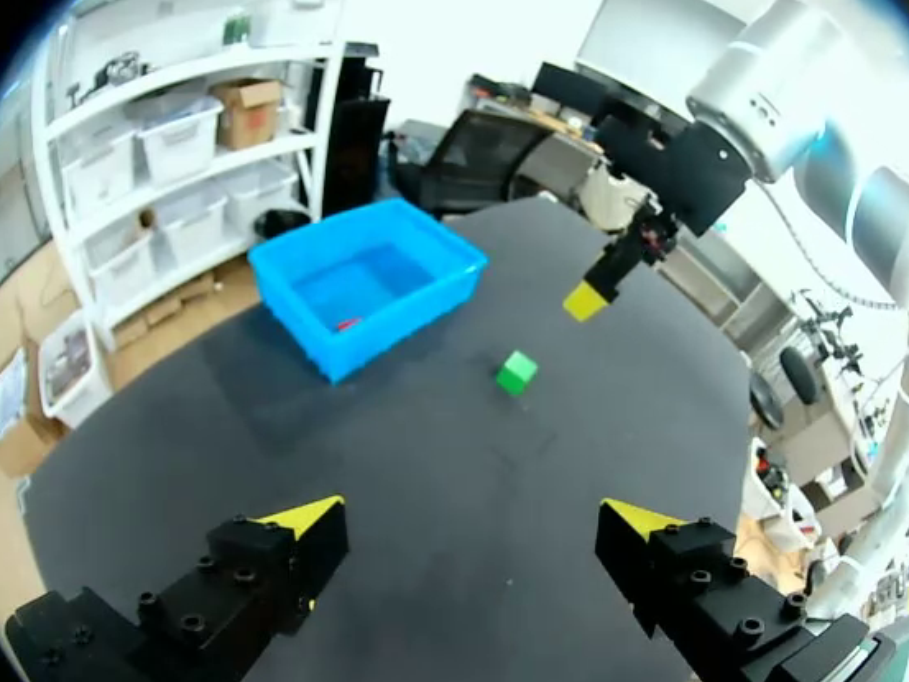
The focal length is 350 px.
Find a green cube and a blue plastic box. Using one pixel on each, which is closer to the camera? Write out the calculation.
Green cube: at (516, 372), depth ≈ 36.8 cm
Blue plastic box: at (352, 281), depth ≈ 40.8 cm
Depths: 36.8 < 40.8
Answer: green cube
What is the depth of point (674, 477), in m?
0.39
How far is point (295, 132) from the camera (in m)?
1.06
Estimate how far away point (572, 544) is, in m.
0.30
